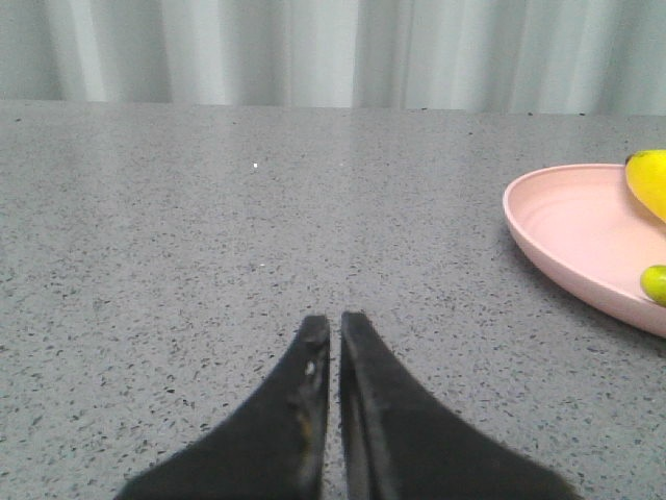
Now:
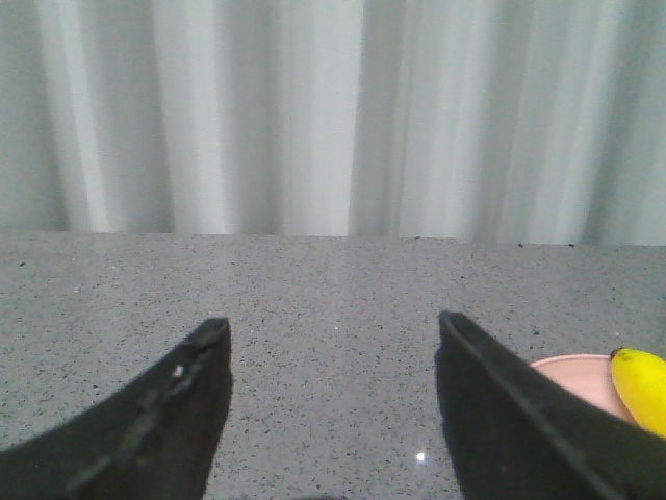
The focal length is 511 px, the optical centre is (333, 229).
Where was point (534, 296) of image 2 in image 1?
[545, 149]
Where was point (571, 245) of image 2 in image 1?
[582, 114]
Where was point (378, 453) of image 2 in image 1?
[387, 244]
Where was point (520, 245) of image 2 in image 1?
[530, 114]
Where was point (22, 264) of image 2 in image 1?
[17, 121]
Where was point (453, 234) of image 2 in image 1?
[461, 107]
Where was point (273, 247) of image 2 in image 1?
[275, 116]
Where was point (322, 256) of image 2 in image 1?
[325, 122]
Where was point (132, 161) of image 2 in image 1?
[127, 26]
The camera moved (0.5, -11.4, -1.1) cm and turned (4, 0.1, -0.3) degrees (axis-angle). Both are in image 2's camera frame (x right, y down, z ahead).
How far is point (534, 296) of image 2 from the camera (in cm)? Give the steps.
Match in image 1: (545, 149)
Lens distortion: small
Corrected for the turn = (545, 149) rotated by (-4, -0.1, 0.3) degrees = (543, 186)
Disparity in y = 186 − 296 = -110 px
Pixels from centre = 186 − 229 = -43 px
Depth = (focal length × move down − pixels from centre × move ahead) ÷ disparity = (511 × (-11.4) − (-43) × (-1.1)) ÷ (-110) = (-5825.4 − 47.3) ÷ (-110) = -5872.7 ÷ (-110) = 53.4 cm
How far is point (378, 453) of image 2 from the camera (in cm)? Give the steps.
Match in image 1: (387, 244)
Lens distortion: small
Corrected for the turn = (387, 244) rotated by (-4, -0.1, 0.3) degrees = (386, 280)
Disparity in y = 280 − 453 = -173 px
Pixels from centre = 280 − 229 = 51 px
Depth = (focal length × move down − pixels from centre × move ahead) ÷ disparity = (511 × (-11.4) − 51 × (-1.1)) ÷ (-173) = (-5825.4 − (-56.1)) ÷ (-173) = -5769.3 ÷ (-173) = 33.3 cm
